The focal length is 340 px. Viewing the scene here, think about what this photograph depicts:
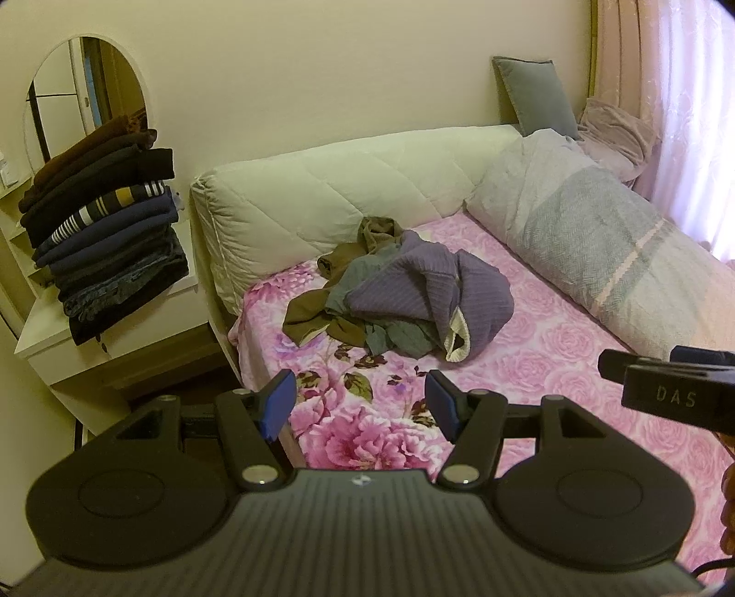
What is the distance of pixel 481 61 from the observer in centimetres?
108.9

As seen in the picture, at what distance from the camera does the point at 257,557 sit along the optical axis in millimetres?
39

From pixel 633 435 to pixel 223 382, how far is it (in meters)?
1.497

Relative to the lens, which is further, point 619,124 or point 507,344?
point 619,124

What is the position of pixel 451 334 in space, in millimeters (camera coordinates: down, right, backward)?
(71, 176, -651)

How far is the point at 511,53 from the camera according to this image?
1.120 meters

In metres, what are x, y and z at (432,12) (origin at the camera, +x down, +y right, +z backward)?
(-1.023, 0.256, -0.892)

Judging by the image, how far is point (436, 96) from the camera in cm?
109.2

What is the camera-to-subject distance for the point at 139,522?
4.0 centimetres

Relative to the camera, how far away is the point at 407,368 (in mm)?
683

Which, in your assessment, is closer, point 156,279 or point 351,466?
point 351,466

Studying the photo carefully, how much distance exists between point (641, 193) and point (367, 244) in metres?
1.632

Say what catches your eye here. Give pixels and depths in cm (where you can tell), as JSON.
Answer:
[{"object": "pink floral bedspread", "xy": [541, 350], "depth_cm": 69.6}, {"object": "counter", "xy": [152, 307], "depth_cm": 72.4}, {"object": "mirror", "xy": [82, 92]}, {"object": "pillow", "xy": [535, 96], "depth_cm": 115.9}, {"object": "rolled duvet", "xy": [597, 247], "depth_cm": 77.6}, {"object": "headboard cushion", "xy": [330, 183], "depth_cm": 92.7}]

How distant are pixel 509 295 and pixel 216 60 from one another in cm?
94.5

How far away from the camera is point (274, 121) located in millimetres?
886

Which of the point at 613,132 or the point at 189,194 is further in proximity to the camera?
the point at 613,132

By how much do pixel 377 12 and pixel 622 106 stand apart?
60.83 inches

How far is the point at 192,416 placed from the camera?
0.282 ft
